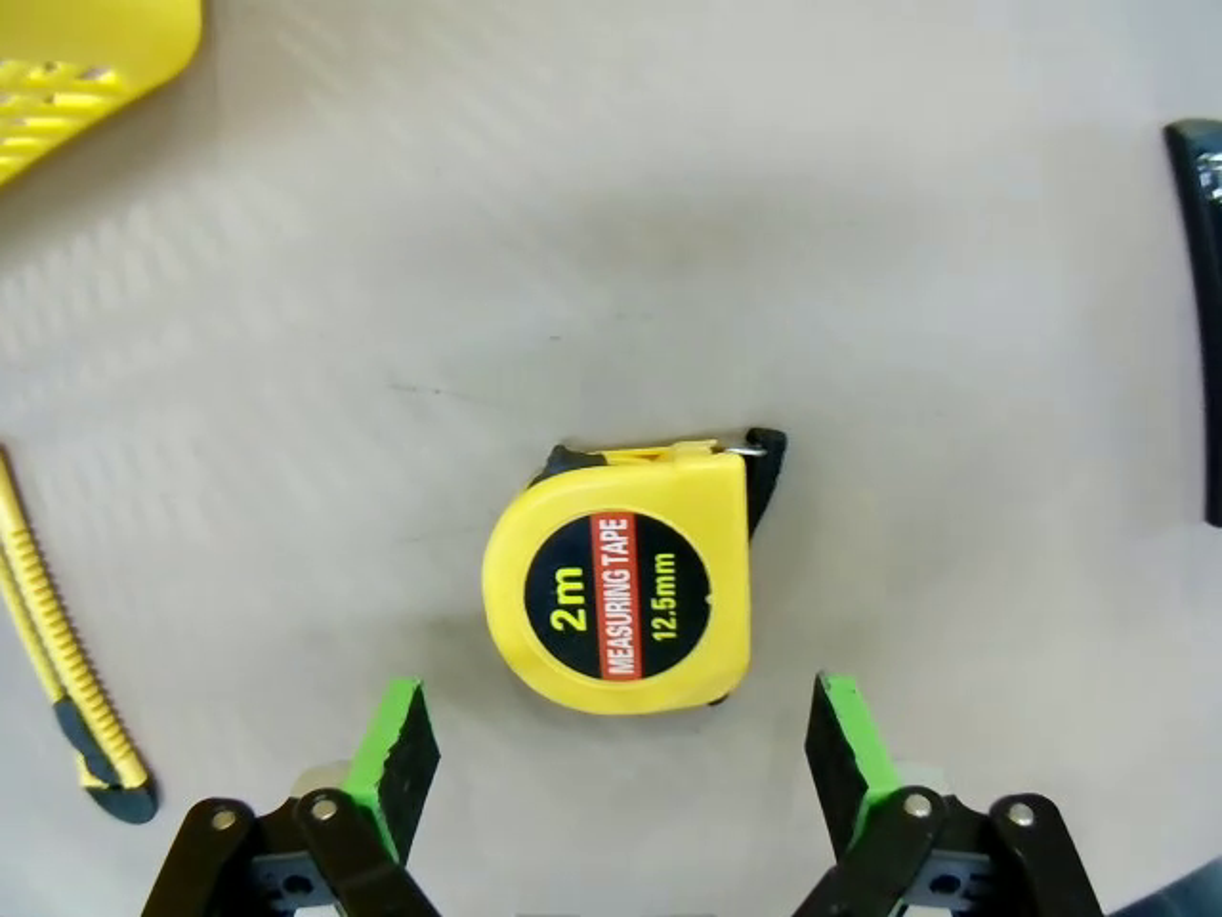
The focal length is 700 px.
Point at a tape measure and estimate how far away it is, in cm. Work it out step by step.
Pixel: (617, 581)
Endpoints: (484, 571), (747, 571)
Size in pixels = 747 - 484 = 263 px
Actual size ~ 5.5 cm
Depth = focal length * actual size / size in pixels = 700 * 5.5 / 263 = 14.6 cm
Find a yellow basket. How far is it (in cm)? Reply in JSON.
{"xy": [79, 58], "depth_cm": 8.7}
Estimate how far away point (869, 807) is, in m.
0.09
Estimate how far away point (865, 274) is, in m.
0.15
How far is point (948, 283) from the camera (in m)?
0.15
